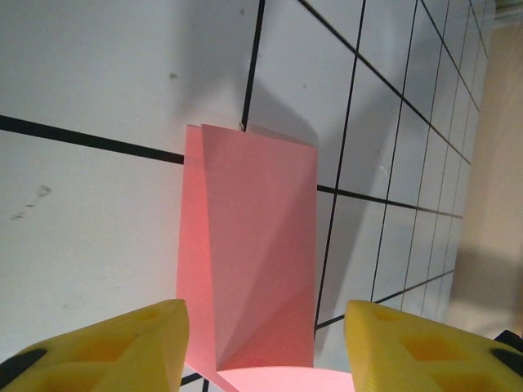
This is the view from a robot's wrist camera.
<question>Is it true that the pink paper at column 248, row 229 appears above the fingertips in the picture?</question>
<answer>Yes.</answer>
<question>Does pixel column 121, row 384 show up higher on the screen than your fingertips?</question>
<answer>No.</answer>
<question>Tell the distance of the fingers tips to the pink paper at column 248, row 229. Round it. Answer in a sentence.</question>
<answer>Right now, the pink paper at column 248, row 229 is 0.06 m from the gripper tips.</answer>
